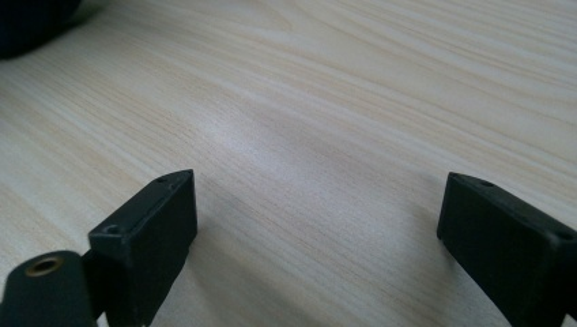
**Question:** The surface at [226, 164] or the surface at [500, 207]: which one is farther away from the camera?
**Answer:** The surface at [226, 164].

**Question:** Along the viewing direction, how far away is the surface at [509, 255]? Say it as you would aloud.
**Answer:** Sixty-three millimetres.

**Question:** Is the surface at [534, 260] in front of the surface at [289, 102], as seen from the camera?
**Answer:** Yes.

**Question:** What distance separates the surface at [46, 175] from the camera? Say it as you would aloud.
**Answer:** One hundred fourteen millimetres.

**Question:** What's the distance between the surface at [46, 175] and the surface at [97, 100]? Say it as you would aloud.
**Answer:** Thirty-eight millimetres.

